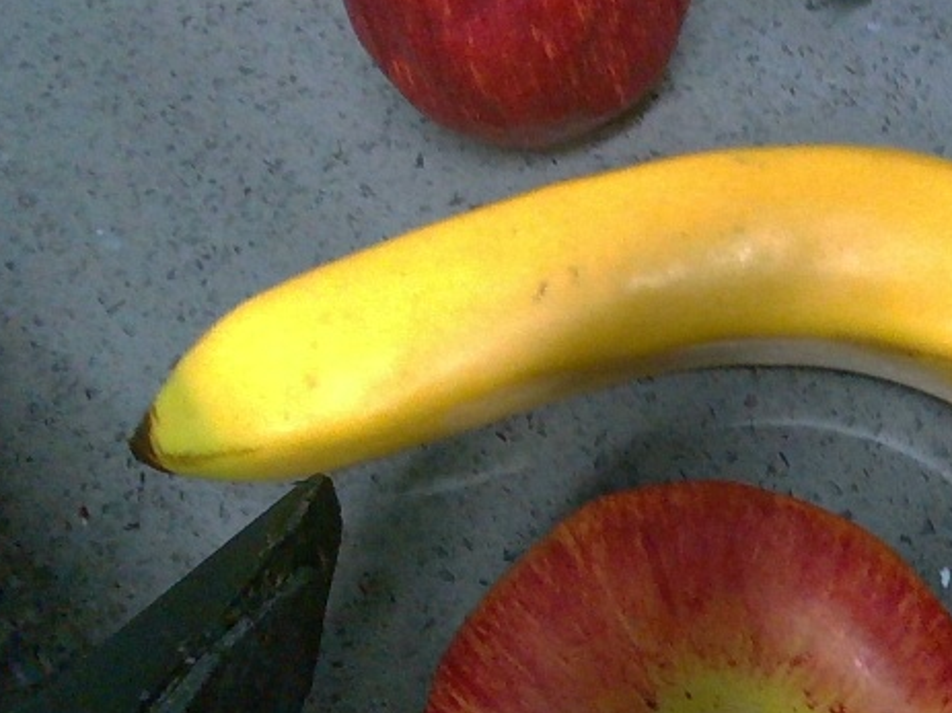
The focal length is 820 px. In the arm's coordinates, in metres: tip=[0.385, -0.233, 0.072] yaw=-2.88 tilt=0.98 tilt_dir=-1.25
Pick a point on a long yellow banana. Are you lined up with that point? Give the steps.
Long yellow banana: at (718, 294)
Spot straight below the gripper: (667, 488)
Error right in the picture ≈ 0.008 m
Error up in the picture ≈ 0.035 m
Picture right, in the arm's axes = (cos(yaw), sin(yaw)) = (cos(-2.88), sin(-2.88)) = (-0.966, -0.259)
Picture up, in the arm's axes = (-sin(yaw), cos(yaw)) = (0.259, -0.966)
Move = error right · picture right + error up · picture up = 0.008 · (-0.966, -0.259) + 0.035 · (0.259, -0.966) = (0.001, -0.036) m
New position = tip + move = (0.385, -0.233) + (0.001, -0.036) = (0.386, -0.269) m
Length of the move = √(0.001² + (-0.036)²) = 0.036 m
Lined up (within 0.02 m)? 0.036 ≥ 0.02, so no
